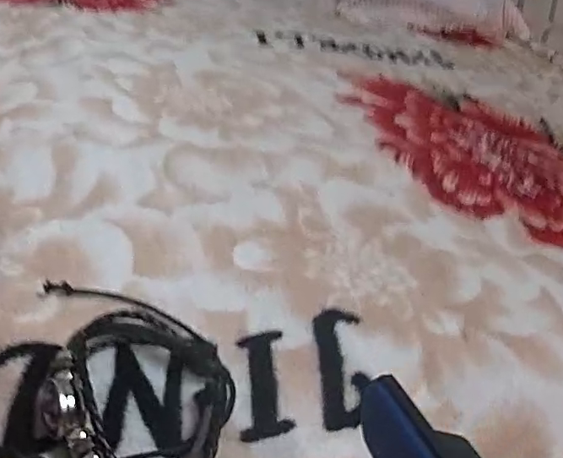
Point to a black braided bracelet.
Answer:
(137, 414)

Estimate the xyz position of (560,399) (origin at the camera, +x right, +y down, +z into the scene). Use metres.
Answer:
(0.134, 0.076, 0.209)

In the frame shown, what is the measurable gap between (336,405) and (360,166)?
19.5cm

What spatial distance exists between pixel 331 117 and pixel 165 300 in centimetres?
24.3

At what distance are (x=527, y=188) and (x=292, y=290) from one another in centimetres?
25.9

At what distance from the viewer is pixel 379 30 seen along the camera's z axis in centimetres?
71.6

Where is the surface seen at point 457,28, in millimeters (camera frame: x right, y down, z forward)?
(321, -341, 829)

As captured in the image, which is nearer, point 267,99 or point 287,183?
point 287,183

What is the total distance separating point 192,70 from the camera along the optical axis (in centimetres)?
43.0

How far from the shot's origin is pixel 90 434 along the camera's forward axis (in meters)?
0.14

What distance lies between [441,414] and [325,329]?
0.06 m

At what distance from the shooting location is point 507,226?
0.33m

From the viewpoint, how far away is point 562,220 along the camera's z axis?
364 millimetres

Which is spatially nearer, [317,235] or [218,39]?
[317,235]

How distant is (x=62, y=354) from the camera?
16.7 centimetres

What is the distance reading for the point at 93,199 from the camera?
0.26 m

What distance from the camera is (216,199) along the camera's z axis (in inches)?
11.07

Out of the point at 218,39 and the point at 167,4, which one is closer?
the point at 218,39
